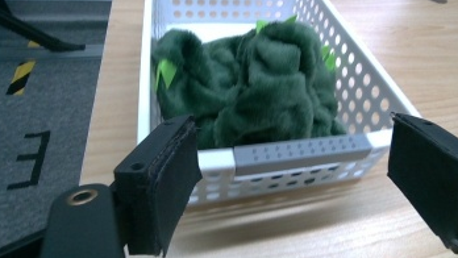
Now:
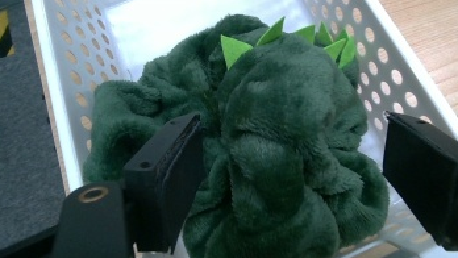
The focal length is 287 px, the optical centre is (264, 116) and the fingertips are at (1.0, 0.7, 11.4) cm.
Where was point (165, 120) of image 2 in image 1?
[196, 75]
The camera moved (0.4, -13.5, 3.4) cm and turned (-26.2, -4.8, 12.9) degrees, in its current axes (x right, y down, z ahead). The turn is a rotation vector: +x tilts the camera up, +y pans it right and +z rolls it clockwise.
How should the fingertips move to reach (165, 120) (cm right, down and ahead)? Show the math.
Same point in image 1: (196, 75)
Lens distortion: small
With the camera's turn undone = (196, 75) rotated by (26.2, 4.8, -12.9) degrees = (186, -58)
Disparity in y = -58 - 120 = -178 px
Pixels from centre = -58 - 116 = -174 px
Depth = (focal length × move down - pixels from centre × move ahead) / disparity = (287 × (-13.5) - (-174) × 3.4) / (-178) = (-3874.5 - (-591.6)) / (-178) = -3282.9 / (-178) = 18.4 cm
Right of the camera = (x - centre x) × depth / focal length = (165 - 264) × 18.4 / 287 = -6.3 cm
Down from the camera = (y - centre y) × depth / focal length = (120 - 116) × 18.4 / 287 = 0.3 cm
Offset = (right, down, depth) - fingertips = (-6.3, 0.3, 18.4) - (1.0, 0.7, 11.4) = (-7.3, -0.4, 7.0) cm
Is that point where the fingertips would close? no
